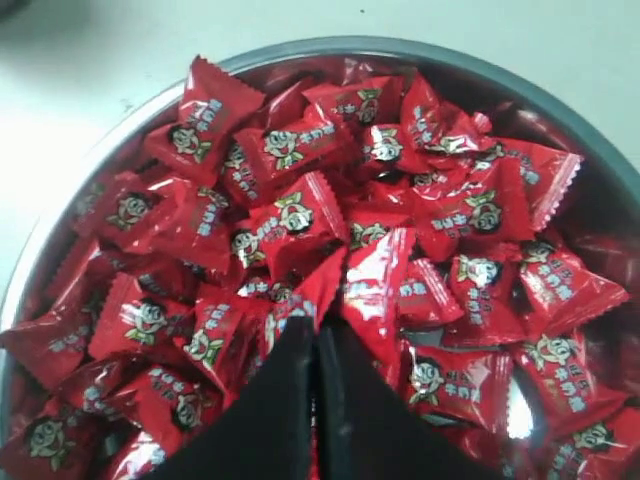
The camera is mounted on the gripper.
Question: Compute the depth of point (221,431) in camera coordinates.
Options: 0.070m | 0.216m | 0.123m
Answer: 0.070m

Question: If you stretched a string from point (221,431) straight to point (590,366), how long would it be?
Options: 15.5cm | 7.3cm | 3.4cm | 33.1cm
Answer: 15.5cm

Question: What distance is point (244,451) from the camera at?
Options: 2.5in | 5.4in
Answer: 2.5in

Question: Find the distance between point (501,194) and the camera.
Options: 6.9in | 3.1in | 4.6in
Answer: 6.9in

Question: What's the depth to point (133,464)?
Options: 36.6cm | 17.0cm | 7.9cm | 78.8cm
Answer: 17.0cm

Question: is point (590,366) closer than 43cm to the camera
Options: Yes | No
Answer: Yes

